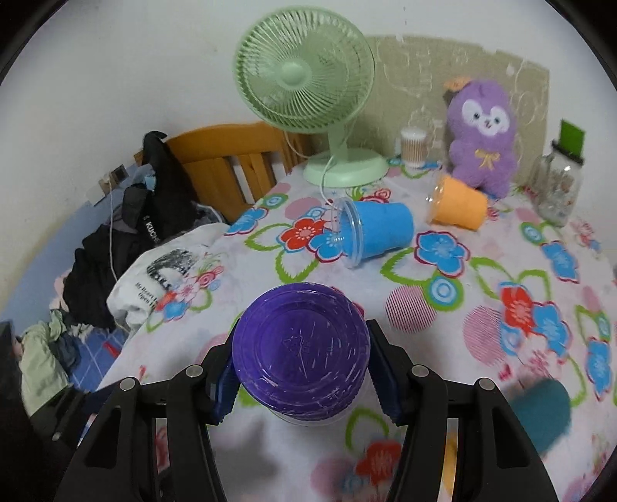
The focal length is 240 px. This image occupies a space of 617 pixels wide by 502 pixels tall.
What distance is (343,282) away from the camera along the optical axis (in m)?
0.26

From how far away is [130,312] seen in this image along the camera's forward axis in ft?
1.45

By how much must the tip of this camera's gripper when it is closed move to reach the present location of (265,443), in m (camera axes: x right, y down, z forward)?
(-0.036, 0.113, 0.025)

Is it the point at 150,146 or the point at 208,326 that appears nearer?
the point at 208,326

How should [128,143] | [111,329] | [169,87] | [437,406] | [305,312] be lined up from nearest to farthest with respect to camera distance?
[437,406] < [305,312] < [169,87] < [111,329] < [128,143]

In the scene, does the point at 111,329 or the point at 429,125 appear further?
the point at 111,329

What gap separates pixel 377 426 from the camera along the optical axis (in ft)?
0.49

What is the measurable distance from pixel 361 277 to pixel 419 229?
0.12 meters

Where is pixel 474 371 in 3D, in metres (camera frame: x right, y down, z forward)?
(0.150, 0.095, 0.157)

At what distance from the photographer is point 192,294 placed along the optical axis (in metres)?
0.29

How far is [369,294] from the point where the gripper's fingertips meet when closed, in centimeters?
13.1

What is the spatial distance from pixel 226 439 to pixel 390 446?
13.8 centimetres

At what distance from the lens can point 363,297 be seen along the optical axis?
242 millimetres

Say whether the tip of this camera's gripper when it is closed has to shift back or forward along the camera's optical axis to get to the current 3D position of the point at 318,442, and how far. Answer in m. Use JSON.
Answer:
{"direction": "forward", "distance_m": 0.021}

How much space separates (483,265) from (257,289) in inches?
10.98

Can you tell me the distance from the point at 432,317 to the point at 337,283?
0.11 meters

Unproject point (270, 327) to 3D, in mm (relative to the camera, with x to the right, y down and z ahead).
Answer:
(-14, 24, 89)

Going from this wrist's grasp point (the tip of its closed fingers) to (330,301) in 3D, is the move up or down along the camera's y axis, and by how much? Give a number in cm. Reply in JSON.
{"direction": "up", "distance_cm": 2.2}

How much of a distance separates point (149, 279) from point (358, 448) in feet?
1.63

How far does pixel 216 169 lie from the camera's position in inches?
28.93

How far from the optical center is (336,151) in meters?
0.42

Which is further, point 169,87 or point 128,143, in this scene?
point 128,143

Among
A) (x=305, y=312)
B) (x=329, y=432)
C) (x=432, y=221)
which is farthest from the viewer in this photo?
(x=432, y=221)

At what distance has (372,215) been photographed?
235 millimetres

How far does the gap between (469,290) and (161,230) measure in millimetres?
909

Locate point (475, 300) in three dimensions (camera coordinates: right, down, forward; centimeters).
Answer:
(18.0, 3.8, 20.5)

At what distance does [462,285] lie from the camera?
8.73 inches
